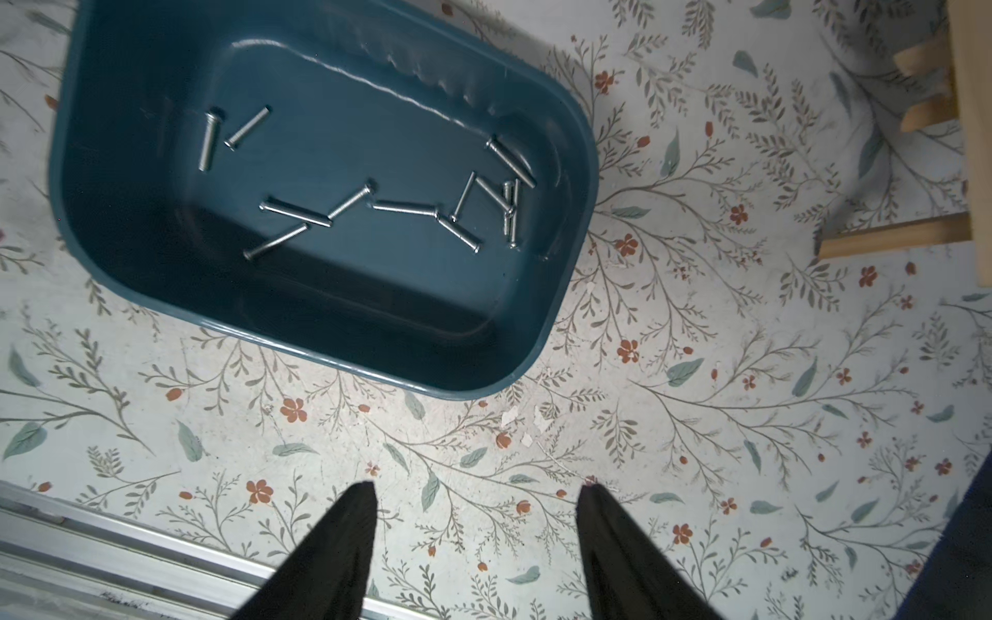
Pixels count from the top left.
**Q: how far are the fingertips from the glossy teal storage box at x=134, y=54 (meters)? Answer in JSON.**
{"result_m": 0.249}

